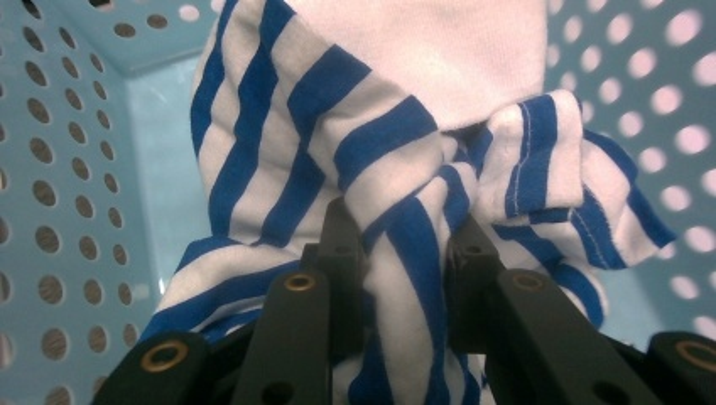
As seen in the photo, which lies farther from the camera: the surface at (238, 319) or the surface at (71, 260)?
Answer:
the surface at (71, 260)
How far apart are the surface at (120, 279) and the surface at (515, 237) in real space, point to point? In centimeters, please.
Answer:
approx. 14.1 cm
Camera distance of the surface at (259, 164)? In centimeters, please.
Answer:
approx. 9.9 cm
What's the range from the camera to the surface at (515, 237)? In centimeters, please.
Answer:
approx. 9.6 cm
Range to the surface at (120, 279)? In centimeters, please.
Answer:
approx. 14.0 cm
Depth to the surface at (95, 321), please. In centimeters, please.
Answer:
approx. 12.3 cm
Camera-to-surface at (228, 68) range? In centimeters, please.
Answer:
approx. 9.2 cm
